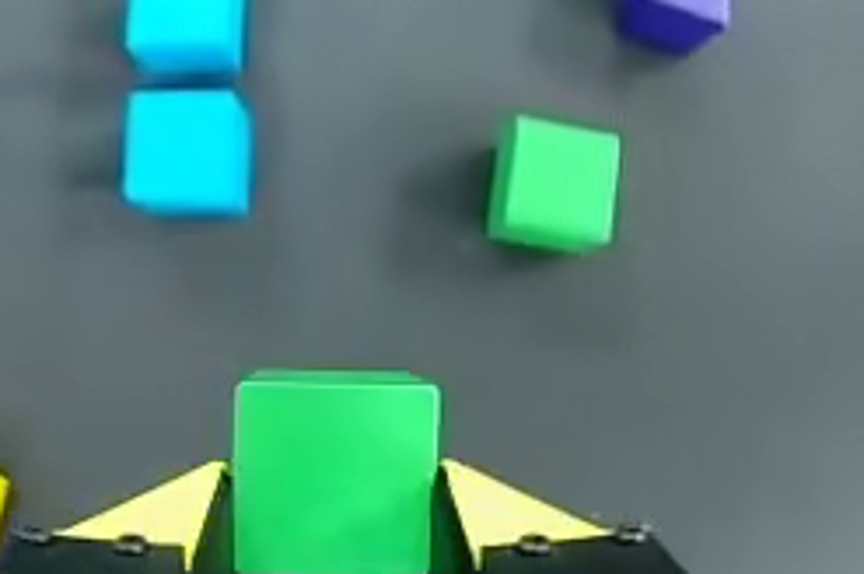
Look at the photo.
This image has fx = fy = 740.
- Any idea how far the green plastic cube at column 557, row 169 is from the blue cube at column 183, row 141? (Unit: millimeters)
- Roughly 103 mm
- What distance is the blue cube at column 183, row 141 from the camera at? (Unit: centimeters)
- Roughly 20.0 cm
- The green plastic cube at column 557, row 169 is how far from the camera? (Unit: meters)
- Roughly 0.195 m
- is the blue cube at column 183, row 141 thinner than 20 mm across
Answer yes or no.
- No
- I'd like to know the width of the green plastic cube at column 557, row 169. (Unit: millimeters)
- Roughly 35 mm
